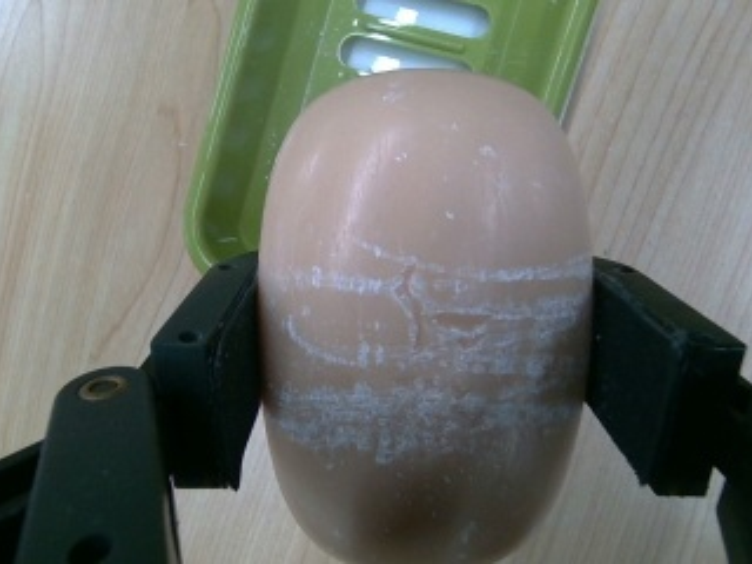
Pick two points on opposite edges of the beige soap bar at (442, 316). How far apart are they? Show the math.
True size: about 4.7 cm
Edges: (262, 316), (588, 316)
Size in pixels = 588 - 262 = 326 px
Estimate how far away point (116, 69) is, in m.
0.180
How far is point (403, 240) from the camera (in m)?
0.065
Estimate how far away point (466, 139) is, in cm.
6.7
